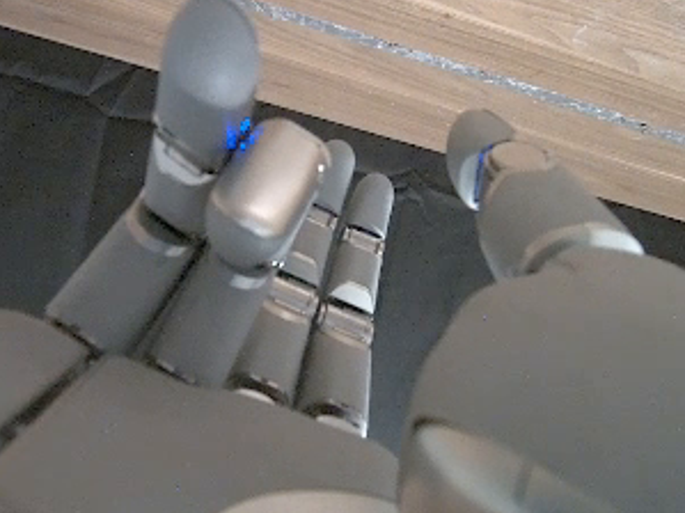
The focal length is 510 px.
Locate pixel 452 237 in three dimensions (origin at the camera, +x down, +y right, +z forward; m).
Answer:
(-0.024, 0.145, 0.711)

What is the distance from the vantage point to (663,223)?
2.698 feet

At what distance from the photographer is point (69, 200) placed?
581 millimetres

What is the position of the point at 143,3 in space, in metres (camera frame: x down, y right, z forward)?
(-0.197, -0.170, 0.423)

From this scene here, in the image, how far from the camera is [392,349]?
69.6 cm

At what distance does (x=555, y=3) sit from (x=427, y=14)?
8.1cm

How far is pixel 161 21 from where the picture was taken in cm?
45.4

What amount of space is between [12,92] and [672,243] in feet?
3.066

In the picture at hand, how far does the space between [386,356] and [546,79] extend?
0.385 meters

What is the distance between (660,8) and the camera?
0.308 m

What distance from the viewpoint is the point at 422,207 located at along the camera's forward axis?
0.702 metres

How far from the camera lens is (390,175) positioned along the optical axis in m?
0.691

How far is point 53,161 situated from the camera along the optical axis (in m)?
0.577

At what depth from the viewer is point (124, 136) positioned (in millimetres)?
595

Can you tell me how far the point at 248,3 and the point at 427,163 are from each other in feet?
1.201

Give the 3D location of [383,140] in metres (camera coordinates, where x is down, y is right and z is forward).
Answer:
(-0.140, 0.050, 0.686)
